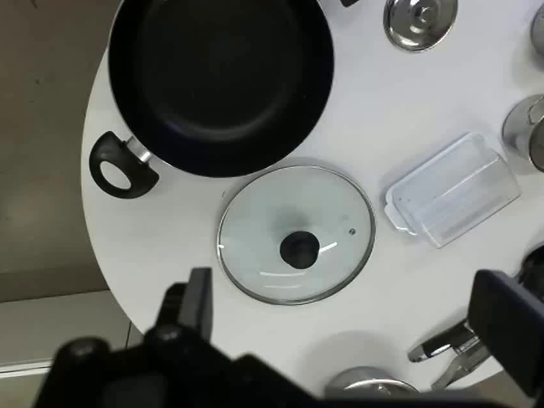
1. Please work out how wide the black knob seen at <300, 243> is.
5.6 centimeters.
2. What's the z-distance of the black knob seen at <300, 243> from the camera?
69.3 centimeters.
